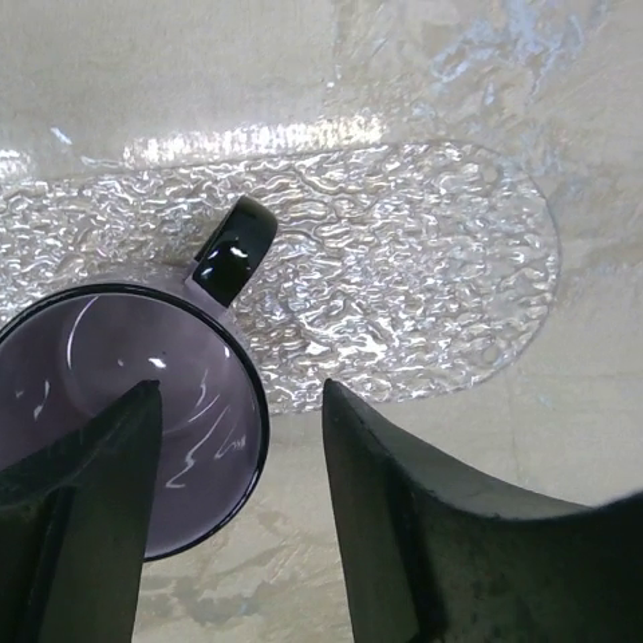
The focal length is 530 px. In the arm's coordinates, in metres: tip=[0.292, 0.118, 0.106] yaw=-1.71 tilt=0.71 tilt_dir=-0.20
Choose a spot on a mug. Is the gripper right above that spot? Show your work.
Mug: at (148, 322)
Where the gripper would land: (241, 390)
Gap right in the image ≈ -0.037 m
Gap up in the image ≈ 0.008 m
Image right, in the arm's axes = (cos(yaw), sin(yaw)) = (cos(-1.71), sin(-1.71)) = (-0.139, -0.990)
Image up, in the arm's axes = (-sin(yaw), cos(yaw)) = (0.990, -0.139)
Move = gap right × image right + gap up × image up = -0.037 × (-0.139, -0.990) + 0.008 × (0.990, -0.139) = (0.013, 0.036) m
Target = tip + move = (0.292, 0.118) + (0.013, 0.036) = (0.305, 0.154) m
Distance to move = √(0.013² + 0.036²) = 0.038 m
Lined up (within 0.02 m)? 0.038 ≥ 0.02, so no
